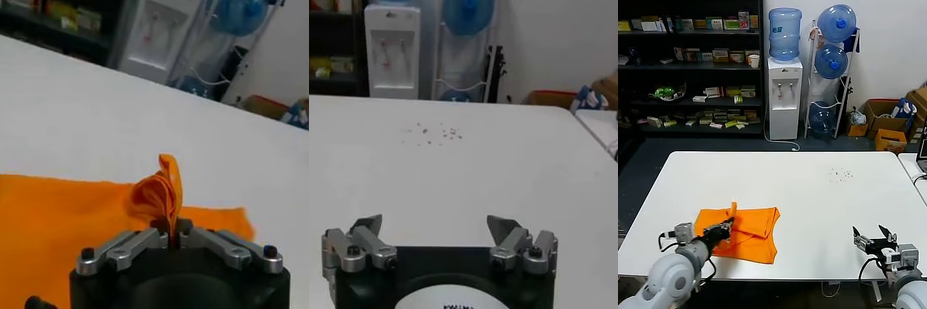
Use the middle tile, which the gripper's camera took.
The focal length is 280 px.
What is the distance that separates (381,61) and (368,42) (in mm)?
125

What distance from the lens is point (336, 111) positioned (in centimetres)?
56.0

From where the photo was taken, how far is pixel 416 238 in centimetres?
32.1

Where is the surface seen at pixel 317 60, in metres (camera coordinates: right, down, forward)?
(-0.952, -0.614, 1.701)

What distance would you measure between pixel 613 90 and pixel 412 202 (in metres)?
1.87

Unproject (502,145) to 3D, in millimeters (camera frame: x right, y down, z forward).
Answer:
(69, -16, 525)

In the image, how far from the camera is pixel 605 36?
6.359 ft

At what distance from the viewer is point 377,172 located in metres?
0.41

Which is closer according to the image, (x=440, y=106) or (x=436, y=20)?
(x=440, y=106)

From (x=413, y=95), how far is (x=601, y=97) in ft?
3.77

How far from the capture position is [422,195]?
0.39 meters

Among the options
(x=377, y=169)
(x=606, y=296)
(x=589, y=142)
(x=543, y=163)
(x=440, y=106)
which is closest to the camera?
(x=606, y=296)

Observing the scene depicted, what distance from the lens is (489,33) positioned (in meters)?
1.82

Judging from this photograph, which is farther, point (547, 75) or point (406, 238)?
point (547, 75)

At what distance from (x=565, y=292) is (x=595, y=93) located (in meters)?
1.78

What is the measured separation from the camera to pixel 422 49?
5.980 feet

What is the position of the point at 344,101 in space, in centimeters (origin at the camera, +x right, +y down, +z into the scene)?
(-27.3, -12.3, 60.7)

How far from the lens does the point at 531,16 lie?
1.82 m

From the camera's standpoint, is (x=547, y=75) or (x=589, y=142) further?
(x=547, y=75)

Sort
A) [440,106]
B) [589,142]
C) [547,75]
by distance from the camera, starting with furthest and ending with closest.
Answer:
[547,75] → [440,106] → [589,142]

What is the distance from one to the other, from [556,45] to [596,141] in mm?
1562

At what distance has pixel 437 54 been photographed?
1814 mm

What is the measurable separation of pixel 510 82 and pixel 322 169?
1.81m
